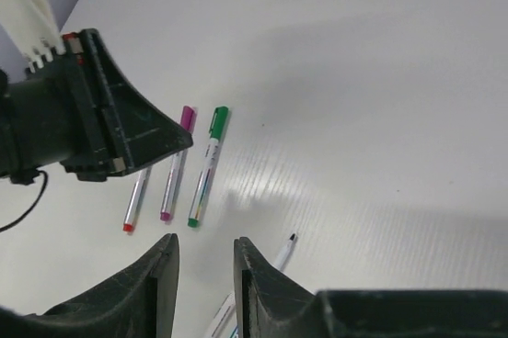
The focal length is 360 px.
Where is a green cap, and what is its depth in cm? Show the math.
Position in the image: (220, 115)
Edge pixels: (214, 138), (223, 107)
Apparent span = sqrt((223 - 214)**2 + (138 - 107)**2) = 32 px
True span ~ 3.7 cm
Depth = focal length * true span / apparent span = 360 * 3.7 / 32 = 41.6 cm
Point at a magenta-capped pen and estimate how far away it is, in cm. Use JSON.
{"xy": [175, 174], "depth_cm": 40.1}
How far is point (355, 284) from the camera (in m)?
0.28
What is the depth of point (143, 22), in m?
0.56
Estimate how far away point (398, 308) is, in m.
0.04
